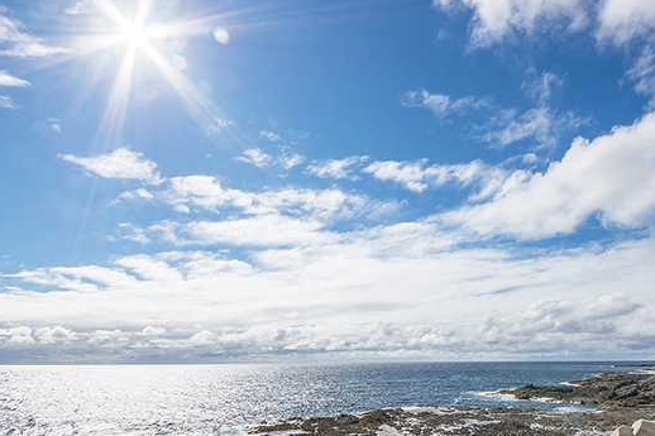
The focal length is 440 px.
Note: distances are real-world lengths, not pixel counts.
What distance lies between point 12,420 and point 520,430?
41.5 metres

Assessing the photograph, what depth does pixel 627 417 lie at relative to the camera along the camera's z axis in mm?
23276

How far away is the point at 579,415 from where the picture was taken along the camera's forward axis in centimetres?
2572

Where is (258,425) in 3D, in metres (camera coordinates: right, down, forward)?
(-4.45, 14.64, 30.14)

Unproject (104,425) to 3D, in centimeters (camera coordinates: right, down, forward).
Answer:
(-1665, 1639, 3558)

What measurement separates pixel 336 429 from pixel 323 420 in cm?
478

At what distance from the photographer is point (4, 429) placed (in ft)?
113

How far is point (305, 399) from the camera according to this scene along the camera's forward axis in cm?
4759

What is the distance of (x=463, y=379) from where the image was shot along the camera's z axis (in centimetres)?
7301

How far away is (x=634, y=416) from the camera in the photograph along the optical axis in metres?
23.7

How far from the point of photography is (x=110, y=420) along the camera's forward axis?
39189mm

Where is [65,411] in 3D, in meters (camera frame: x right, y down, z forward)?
(-26.20, 20.52, 48.45)

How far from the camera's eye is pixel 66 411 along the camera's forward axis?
48465mm

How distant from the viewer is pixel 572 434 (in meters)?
19.1
